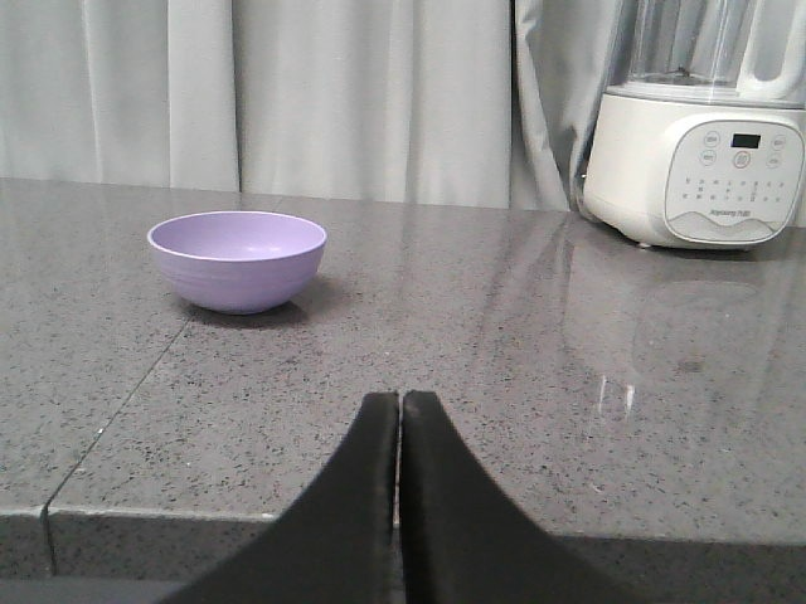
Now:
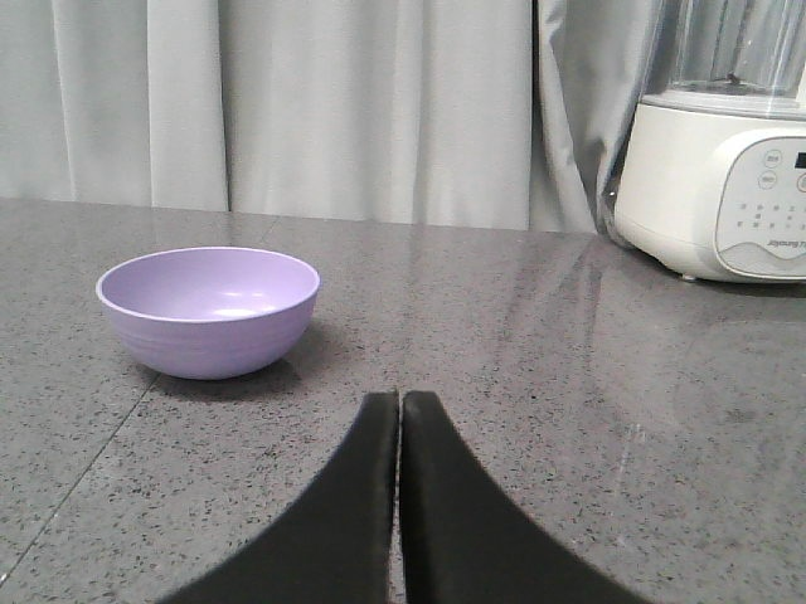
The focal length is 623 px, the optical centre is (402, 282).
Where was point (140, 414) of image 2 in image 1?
[186, 336]
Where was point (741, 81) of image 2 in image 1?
[690, 73]
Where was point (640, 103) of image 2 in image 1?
[604, 94]
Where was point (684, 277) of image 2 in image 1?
[641, 245]
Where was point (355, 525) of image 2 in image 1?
on the gripper
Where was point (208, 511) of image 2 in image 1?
[246, 395]
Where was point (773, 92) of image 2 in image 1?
[714, 82]
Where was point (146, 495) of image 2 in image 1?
[198, 384]
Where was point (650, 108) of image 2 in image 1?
[612, 98]
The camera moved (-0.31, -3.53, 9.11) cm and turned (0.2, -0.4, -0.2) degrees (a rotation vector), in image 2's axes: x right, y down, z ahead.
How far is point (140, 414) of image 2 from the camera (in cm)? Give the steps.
In image 1: (186, 336)
Lens distortion: small
Without the rotation = (186, 336) rotated by (-0.2, 0.4, 0.2) degrees = (191, 337)
Parallax in y = 337 − 414 = -77 px
Pixels from centre = 337 − 282 = 55 px
Depth = (focal length × move down − pixels from centre × move ahead) ÷ parallax = (623 × (-3.53) − 55 × 9.11) ÷ (-77) = (-2199.19 − 501.05) ÷ (-77) = -2700.24 ÷ (-77) = 35.1 cm
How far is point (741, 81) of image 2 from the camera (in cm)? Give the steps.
In image 1: (690, 73)
Lens distortion: small
Without the rotation = (690, 73) rotated by (-0.2, 0.4, 0.2) degrees = (696, 76)
Parallax in x = 696 − 741 = -45 px
Pixels from centre = 696 − 402 = 294 px
Depth = (focal length × move right − pixels from centre × move ahead) ÷ parallax = (623 × (-0.31) − 294 × 9.11) ÷ (-45) = (-193.13 − 2678.34) ÷ (-45) = -2871.47 ÷ (-45) = 63.8 cm
